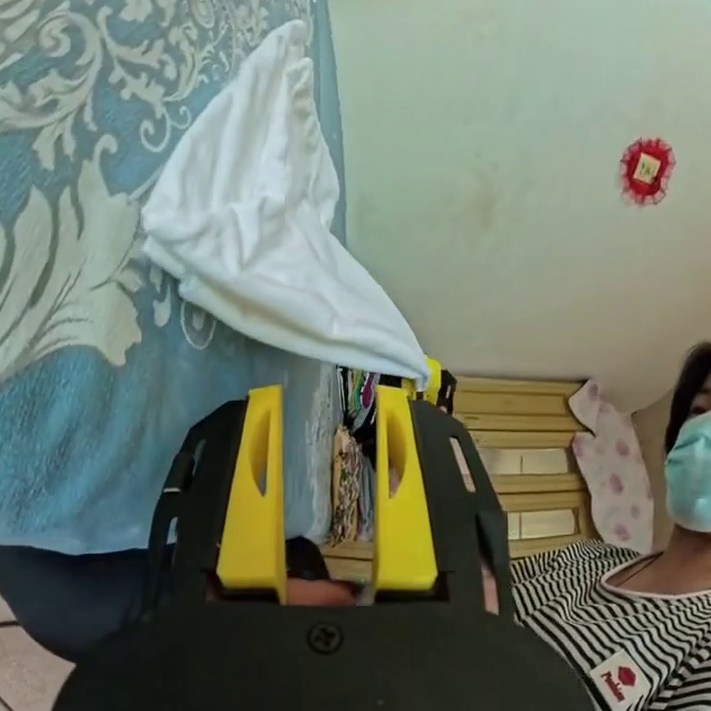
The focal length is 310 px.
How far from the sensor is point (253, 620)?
4.1 cm

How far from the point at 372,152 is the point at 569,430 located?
1821mm

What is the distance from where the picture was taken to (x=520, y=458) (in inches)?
62.96

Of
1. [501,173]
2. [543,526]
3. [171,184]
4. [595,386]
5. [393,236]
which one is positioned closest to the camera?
[171,184]

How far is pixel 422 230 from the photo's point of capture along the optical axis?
1035mm

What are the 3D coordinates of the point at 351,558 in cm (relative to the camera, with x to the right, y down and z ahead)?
(-0.3, 100.6, 135.4)

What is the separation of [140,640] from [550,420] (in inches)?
81.64

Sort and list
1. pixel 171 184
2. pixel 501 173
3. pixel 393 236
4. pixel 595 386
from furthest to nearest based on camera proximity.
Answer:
1. pixel 595 386
2. pixel 393 236
3. pixel 501 173
4. pixel 171 184

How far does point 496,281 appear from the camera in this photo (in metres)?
1.210

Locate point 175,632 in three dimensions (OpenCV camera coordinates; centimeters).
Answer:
(-3.2, 4.9, 3.6)

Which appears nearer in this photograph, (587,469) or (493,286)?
(493,286)

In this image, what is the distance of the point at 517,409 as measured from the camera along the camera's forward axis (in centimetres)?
170.0

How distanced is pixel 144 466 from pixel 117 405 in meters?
0.031

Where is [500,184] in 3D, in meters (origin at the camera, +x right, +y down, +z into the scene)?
(0.453, -0.537, 0.859)

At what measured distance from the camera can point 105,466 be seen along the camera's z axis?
76 millimetres

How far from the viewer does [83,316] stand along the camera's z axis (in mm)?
70

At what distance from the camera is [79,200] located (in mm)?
65

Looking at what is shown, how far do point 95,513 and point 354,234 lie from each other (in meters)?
1.097

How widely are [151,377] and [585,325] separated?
177.4cm

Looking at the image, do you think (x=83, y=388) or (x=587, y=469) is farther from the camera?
(x=587, y=469)

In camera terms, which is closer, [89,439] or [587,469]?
[89,439]

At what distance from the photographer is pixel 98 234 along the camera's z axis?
7.5 centimetres
